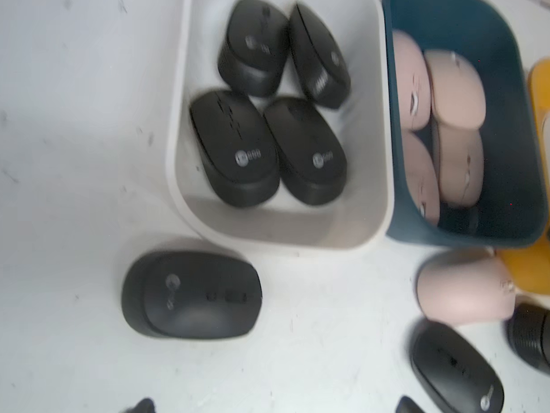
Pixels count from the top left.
> I want to know how far the pink mouse at [411, 69] is from the camera. Use mm. No need to be exact. Use a full sentence.
The scene depth at the pink mouse at [411, 69] is 296 mm.
> How far does the black mouse at [193, 295] sit from the pink mouse at [411, 69]? Use mm. No need to be exact. Use a full sentence.
The distance separating the pink mouse at [411, 69] and the black mouse at [193, 295] is roughly 285 mm.
> What's the span of the black mouse at [193, 295] along its longest direction? Use mm. No need to be exact. Use a full sentence.
Tip to tip, the black mouse at [193, 295] measures about 97 mm.
> What distance is the black mouse at [193, 295] from the camera at? Use mm. No need to be exact. Use a full sentence.
From where the picture was taken, the black mouse at [193, 295] is about 203 mm away.
